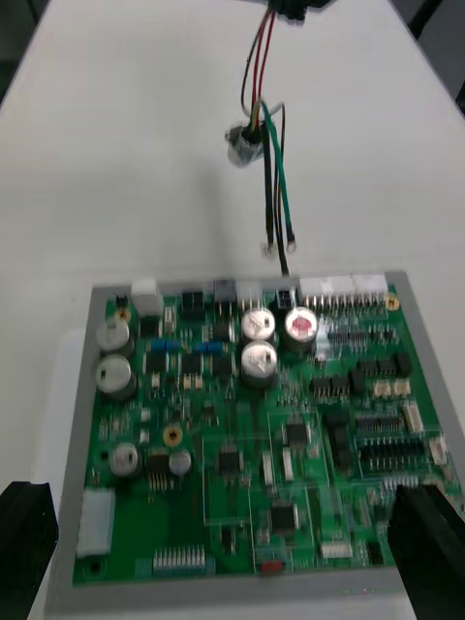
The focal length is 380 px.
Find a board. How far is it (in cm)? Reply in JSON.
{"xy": [324, 461], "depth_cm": 17.7}
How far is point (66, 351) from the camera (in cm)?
24.9
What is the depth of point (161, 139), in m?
0.546
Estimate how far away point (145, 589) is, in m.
0.154
